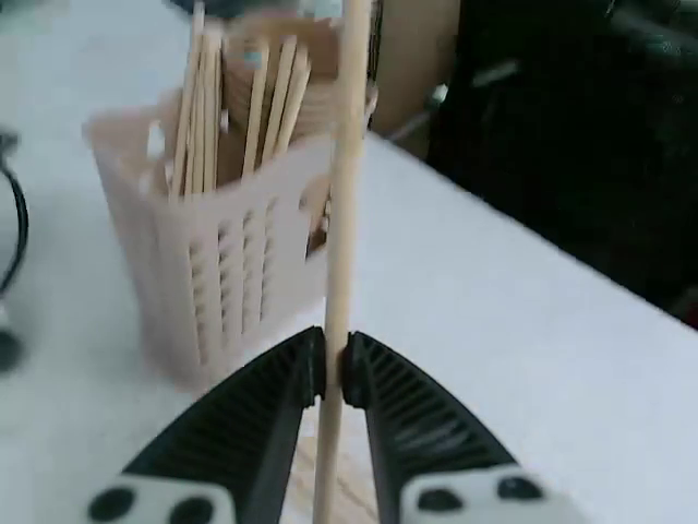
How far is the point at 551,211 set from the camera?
731 millimetres

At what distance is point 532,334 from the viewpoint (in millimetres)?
399

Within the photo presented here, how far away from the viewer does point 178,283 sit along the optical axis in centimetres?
25.5

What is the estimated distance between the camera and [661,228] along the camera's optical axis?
2.110 ft

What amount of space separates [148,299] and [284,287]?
8.3cm

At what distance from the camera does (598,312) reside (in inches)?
16.78

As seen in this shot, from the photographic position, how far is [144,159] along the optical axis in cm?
25.9

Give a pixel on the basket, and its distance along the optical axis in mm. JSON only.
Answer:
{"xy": [218, 262], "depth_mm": 257}

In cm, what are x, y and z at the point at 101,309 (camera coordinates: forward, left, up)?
(35.3, 18.4, -3.4)

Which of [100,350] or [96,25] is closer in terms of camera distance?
[100,350]

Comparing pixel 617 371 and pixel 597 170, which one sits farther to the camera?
pixel 597 170

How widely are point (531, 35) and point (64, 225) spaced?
56.9 centimetres

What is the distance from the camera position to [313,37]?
0.278m

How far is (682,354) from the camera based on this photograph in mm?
411

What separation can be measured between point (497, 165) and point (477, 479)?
0.734 m

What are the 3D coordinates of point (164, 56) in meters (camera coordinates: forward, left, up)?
(0.573, 0.226, 0.239)

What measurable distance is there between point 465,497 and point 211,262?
0.200 m

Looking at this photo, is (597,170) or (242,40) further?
(597,170)
